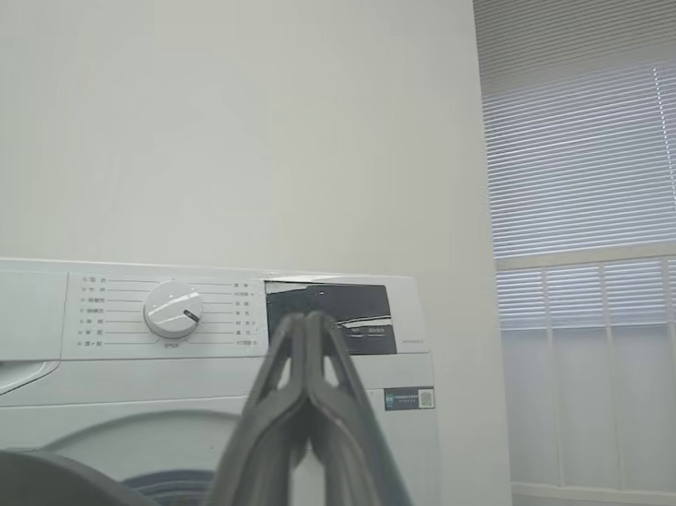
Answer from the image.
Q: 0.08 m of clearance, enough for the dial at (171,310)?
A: yes
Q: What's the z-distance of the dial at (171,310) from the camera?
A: The depth is 17.6 in.
